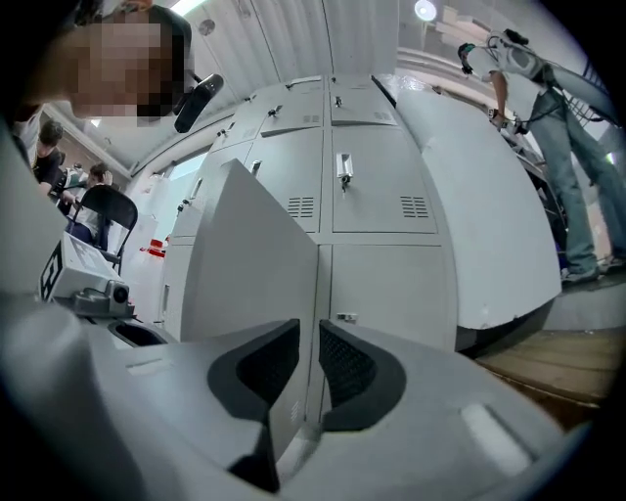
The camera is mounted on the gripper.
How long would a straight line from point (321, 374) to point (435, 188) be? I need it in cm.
53.2 centimeters

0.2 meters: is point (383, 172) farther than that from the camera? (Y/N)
Y

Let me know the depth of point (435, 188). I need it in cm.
31.7 centimeters

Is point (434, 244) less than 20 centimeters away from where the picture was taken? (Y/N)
N

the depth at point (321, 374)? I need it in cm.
24.7 centimeters

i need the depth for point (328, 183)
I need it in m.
0.375 meters

